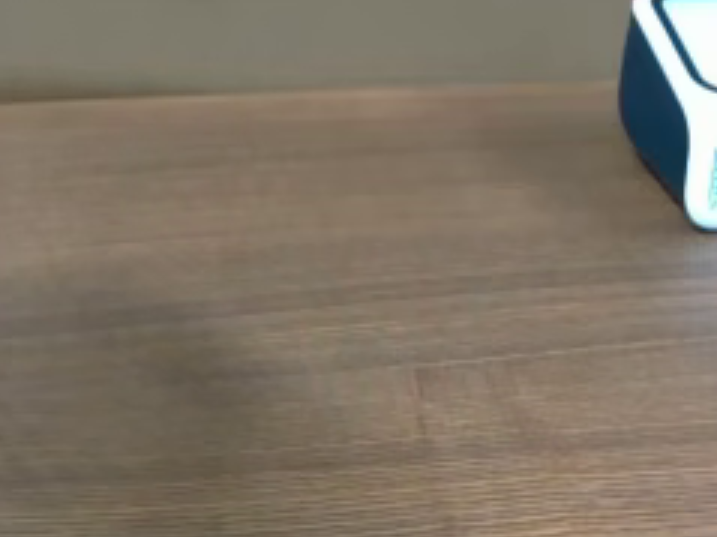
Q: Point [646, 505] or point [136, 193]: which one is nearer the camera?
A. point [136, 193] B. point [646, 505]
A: B
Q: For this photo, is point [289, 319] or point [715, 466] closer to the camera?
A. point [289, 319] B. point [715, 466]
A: B
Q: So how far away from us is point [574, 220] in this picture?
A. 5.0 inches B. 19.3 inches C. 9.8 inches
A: B
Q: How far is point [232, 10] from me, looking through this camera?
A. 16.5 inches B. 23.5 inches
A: B
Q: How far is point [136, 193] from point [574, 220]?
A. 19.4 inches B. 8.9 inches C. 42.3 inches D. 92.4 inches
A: B
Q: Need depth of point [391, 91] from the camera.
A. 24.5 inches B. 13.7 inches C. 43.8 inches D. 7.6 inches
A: A
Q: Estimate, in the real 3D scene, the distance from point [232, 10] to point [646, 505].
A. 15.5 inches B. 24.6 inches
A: A
